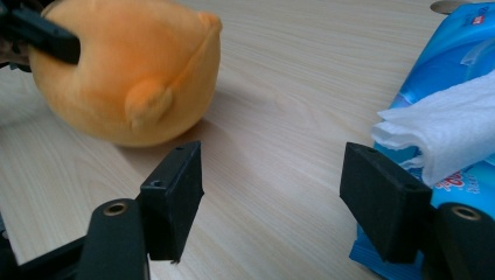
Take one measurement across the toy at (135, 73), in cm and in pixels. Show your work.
True size: about 13.4 cm
Edges: (33, 73), (217, 73)
Size in the image = 217 - 33 = 184 px
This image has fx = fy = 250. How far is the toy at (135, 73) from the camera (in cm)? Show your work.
Distance = focal length * true size / size in the image = 250 * 13.4 / 184 = 18.2 cm
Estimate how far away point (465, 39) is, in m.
0.16
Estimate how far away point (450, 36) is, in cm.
17.3
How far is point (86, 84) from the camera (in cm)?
16.8
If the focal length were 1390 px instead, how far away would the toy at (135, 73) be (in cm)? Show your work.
Distance = focal length * true size / size in the image = 1390 * 13.4 / 184 = 101.2 cm
